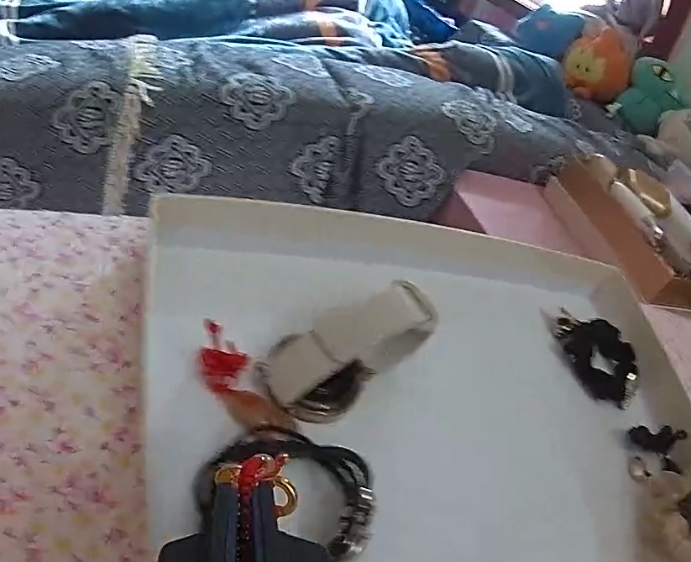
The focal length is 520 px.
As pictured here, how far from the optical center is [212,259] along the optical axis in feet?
0.854

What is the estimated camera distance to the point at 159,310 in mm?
226

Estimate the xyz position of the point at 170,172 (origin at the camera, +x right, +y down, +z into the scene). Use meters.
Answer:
(-0.183, -0.122, 0.534)

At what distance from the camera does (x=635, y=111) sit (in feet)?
3.361

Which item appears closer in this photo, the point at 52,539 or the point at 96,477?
the point at 52,539

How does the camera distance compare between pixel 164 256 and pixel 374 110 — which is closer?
pixel 164 256

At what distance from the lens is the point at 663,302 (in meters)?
0.545

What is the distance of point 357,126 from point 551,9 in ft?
3.548

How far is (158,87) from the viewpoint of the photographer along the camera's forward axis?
18.72 inches

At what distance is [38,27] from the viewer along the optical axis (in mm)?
849

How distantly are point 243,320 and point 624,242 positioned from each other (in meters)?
0.532

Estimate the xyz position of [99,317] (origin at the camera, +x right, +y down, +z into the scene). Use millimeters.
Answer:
(-110, 14, 216)

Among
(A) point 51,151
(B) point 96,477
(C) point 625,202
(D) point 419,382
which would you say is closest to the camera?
(B) point 96,477

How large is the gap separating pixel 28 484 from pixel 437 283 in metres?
0.243

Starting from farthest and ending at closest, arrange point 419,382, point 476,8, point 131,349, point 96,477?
1. point 476,8
2. point 419,382
3. point 131,349
4. point 96,477

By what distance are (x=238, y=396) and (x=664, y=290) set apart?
536 mm

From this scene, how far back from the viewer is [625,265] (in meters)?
0.579

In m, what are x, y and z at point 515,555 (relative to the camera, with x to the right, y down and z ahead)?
(0.082, 0.117, 0.201)

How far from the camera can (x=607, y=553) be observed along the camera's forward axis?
219 millimetres

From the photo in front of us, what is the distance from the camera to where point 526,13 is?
4.690 ft

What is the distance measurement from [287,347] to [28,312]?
4.71 inches

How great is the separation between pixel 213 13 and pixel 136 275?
0.933 metres
